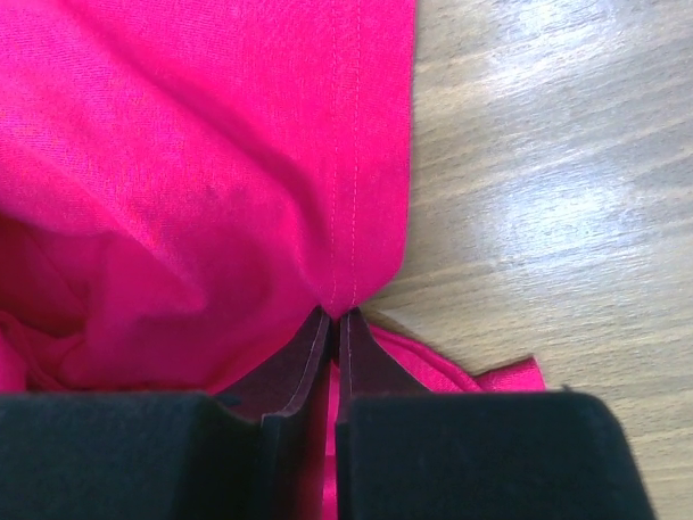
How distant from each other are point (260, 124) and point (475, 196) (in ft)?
0.22

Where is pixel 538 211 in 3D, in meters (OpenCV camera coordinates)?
(0.059, -0.015, 0.135)

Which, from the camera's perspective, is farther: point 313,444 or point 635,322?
point 635,322

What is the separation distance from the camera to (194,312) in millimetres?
145

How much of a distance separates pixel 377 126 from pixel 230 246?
0.186 feet

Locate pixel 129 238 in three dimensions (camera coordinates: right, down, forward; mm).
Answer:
(-68, -7, 141)

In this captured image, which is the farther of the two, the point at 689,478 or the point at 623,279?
the point at 689,478

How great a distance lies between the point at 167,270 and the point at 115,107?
0.162 ft

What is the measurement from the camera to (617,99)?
120mm

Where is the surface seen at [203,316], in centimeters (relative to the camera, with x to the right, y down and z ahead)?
(-4.7, 1.9, 14.8)

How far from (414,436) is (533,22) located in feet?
0.40

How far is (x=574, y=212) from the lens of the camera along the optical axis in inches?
5.24

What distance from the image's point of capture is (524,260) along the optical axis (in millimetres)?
142

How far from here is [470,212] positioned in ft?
0.46

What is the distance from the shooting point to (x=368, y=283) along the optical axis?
139mm

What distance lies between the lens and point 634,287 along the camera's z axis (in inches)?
5.48

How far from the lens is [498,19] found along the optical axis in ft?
0.38

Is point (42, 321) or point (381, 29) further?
point (42, 321)

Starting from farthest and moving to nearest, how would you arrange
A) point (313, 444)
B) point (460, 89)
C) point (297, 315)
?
point (297, 315)
point (460, 89)
point (313, 444)

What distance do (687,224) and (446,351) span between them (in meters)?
0.08

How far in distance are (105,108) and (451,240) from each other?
0.358ft

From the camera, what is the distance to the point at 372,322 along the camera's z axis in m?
0.16

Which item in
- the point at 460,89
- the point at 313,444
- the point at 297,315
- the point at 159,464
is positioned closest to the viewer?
the point at 159,464
